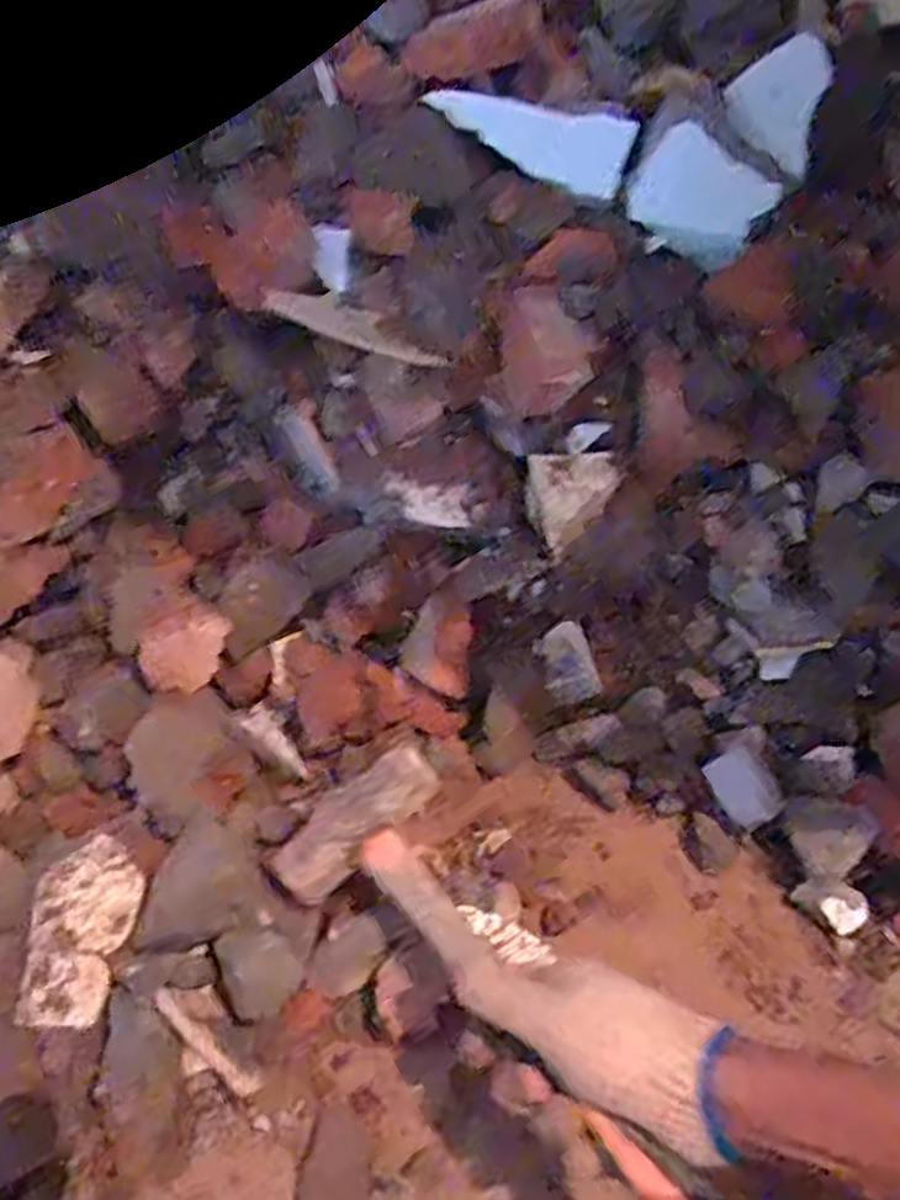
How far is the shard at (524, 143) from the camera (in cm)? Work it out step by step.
Edges: (421, 101), (631, 154)
True span ≈ 16.3 cm
Span in pixels = √((631 − 421)² + (154 − 101)²) = 217 px
Focal length ≈ 890 px
Distance = focal length × true span / span in pixels = 890 × 16.3 / 217 = 66.9 cm
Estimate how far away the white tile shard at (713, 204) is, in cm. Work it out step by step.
Edges: (642, 159), (747, 237)
True span ≈ 10.1 cm
Span in pixels = √((747 − 642)² + (237 − 159)²) = 131 px
Distance = focal length × true span / span in pixels = 890 × 10.1 / 131 = 68.6 cm
